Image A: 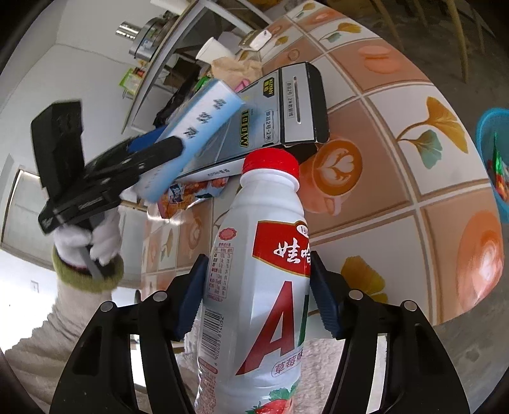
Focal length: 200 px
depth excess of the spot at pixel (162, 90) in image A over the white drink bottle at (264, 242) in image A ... 135 cm
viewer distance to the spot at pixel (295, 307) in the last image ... 9 cm
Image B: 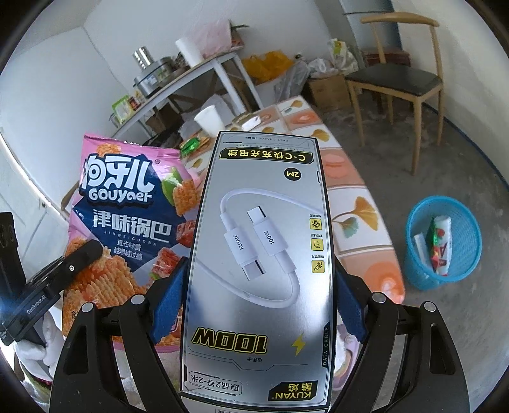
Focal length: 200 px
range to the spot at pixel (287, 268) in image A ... 10 cm
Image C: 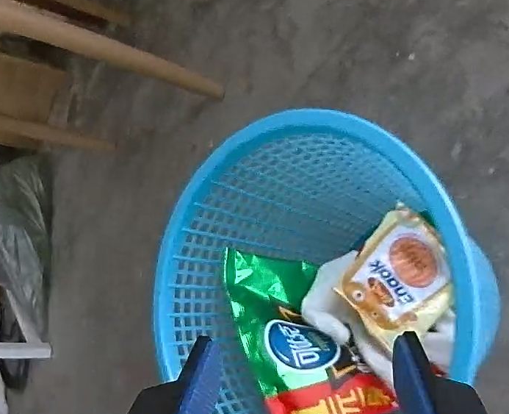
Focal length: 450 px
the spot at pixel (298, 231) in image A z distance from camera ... 11 cm
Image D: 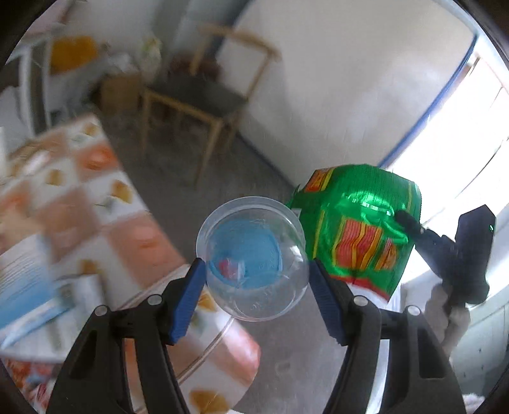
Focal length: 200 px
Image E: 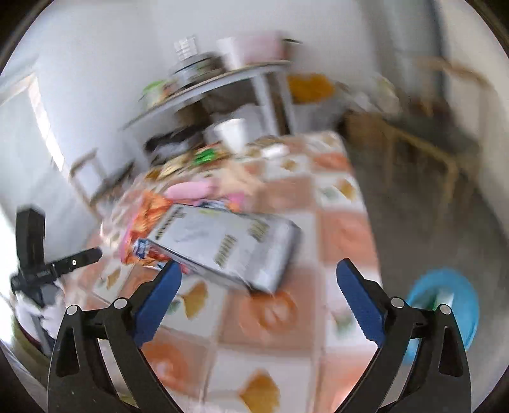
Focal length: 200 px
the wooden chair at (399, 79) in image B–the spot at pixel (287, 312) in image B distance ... 89 cm
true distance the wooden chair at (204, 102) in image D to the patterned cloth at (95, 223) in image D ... 63 cm
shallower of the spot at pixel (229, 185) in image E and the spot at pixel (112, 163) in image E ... the spot at pixel (229, 185) in image E
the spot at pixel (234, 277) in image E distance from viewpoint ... 19 cm
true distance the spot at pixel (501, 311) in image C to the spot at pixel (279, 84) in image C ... 43 cm
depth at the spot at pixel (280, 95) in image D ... 104 cm
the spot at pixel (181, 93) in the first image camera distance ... 113 cm
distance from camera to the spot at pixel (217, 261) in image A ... 10 cm
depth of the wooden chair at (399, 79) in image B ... 50 cm
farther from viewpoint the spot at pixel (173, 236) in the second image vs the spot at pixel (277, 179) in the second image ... the spot at pixel (173, 236) in the second image
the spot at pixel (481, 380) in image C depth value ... 38 cm
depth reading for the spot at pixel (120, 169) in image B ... 13 cm
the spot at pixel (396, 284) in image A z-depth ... 9 cm
